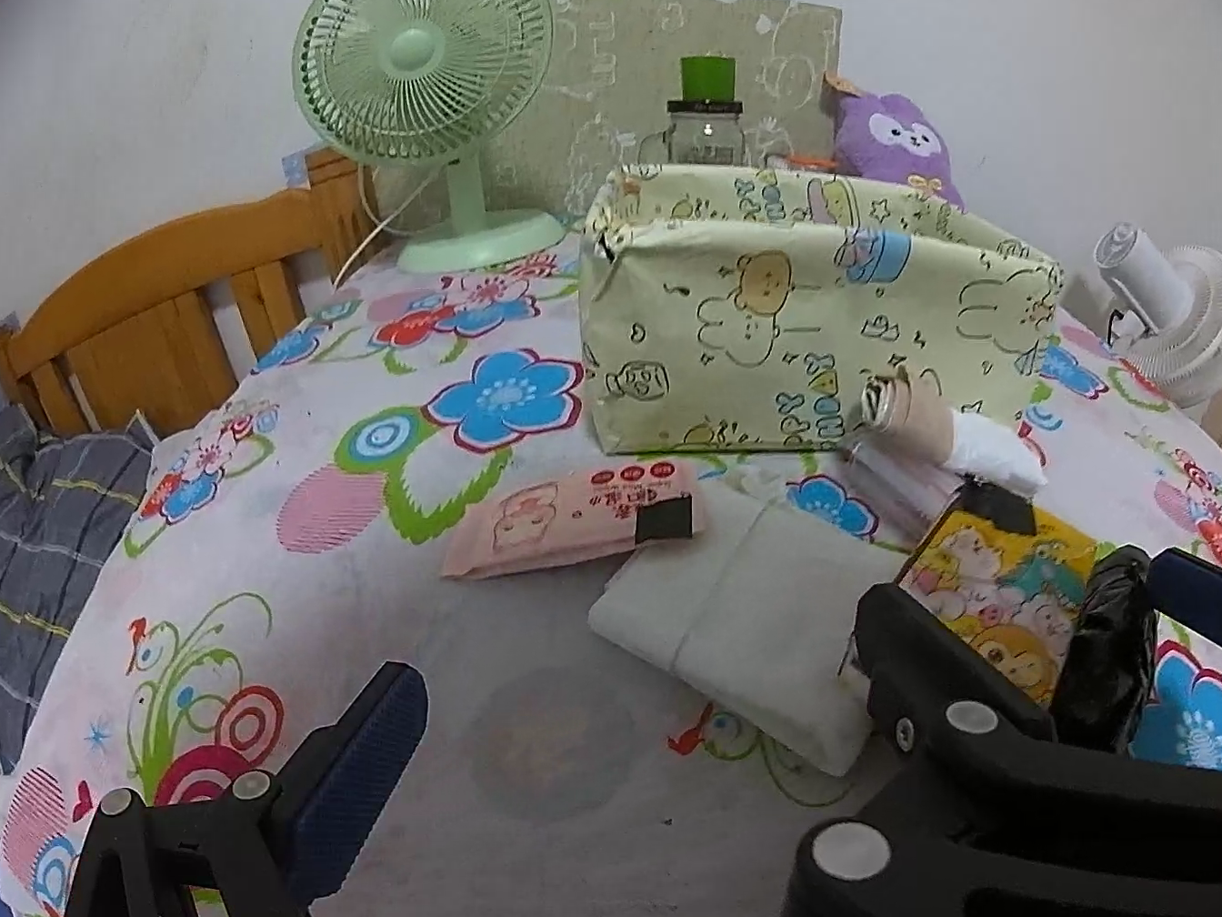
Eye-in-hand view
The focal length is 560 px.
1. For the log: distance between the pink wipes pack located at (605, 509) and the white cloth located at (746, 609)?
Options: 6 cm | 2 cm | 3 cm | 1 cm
6 cm
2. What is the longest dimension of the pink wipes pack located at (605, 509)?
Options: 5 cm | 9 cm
9 cm
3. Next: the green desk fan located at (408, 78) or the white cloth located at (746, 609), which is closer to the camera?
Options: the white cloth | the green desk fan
the white cloth
